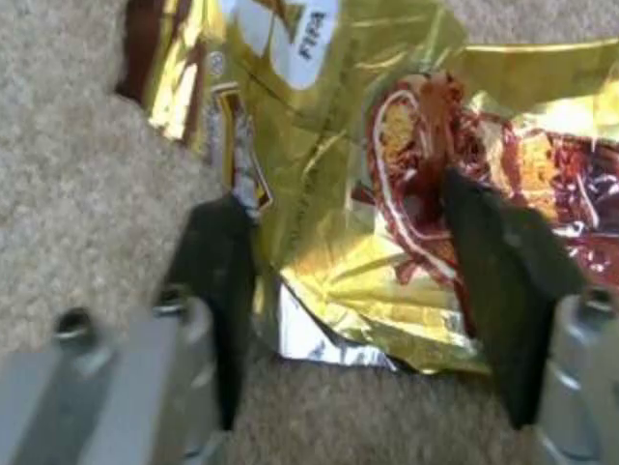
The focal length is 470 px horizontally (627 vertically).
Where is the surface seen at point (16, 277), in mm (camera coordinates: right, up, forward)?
(-73, -8, 119)

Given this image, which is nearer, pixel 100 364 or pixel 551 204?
pixel 100 364

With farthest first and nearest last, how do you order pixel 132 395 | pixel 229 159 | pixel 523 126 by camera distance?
pixel 523 126, pixel 229 159, pixel 132 395

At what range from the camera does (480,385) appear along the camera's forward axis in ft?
0.372

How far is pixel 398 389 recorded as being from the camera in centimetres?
11.3

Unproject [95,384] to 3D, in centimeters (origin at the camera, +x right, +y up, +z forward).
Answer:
(-3.4, -1.8, 7.7)

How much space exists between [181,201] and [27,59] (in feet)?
0.198

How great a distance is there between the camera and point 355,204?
111 millimetres

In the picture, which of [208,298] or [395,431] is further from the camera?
[395,431]

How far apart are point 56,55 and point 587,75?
15.4 cm

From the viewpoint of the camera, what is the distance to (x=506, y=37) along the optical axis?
14.5 cm

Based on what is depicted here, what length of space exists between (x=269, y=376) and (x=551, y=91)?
9.6 centimetres

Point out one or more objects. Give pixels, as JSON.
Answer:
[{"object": "wrapper", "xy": [315, 52]}]

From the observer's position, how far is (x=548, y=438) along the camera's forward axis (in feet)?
0.281

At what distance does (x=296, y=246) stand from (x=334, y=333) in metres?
0.017

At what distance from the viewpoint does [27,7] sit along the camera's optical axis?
14.4cm

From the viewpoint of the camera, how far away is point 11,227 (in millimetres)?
123

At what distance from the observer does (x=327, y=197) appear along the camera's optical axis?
0.359 feet
